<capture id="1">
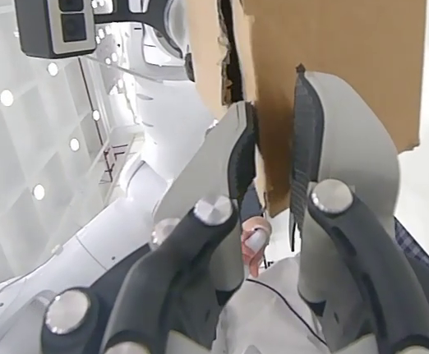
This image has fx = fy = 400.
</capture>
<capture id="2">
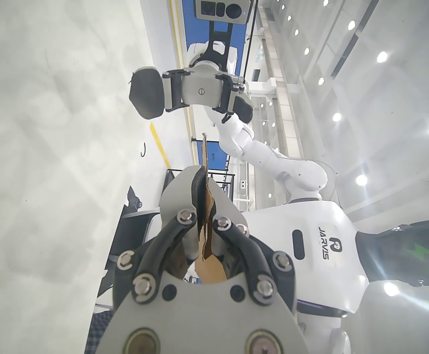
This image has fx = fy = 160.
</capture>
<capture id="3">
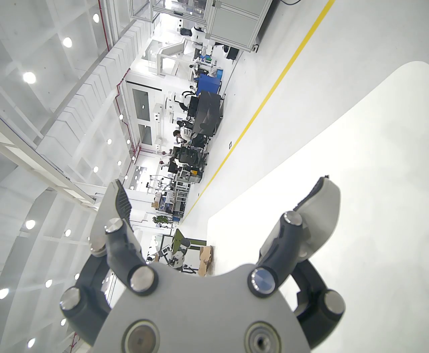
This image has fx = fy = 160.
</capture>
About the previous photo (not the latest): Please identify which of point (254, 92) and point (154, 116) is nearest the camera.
point (154, 116)

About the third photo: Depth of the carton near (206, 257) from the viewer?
around 73.6cm

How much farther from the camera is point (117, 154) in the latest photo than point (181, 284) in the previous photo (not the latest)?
612.3cm

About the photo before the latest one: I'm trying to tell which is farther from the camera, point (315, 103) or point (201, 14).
point (315, 103)

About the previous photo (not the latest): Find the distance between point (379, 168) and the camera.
around 315.1cm

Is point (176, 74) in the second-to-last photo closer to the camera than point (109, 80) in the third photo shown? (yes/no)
yes

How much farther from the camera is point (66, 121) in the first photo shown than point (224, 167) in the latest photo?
349.3cm

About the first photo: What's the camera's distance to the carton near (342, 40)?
around 12.5cm

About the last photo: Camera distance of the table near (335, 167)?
around 26.2cm

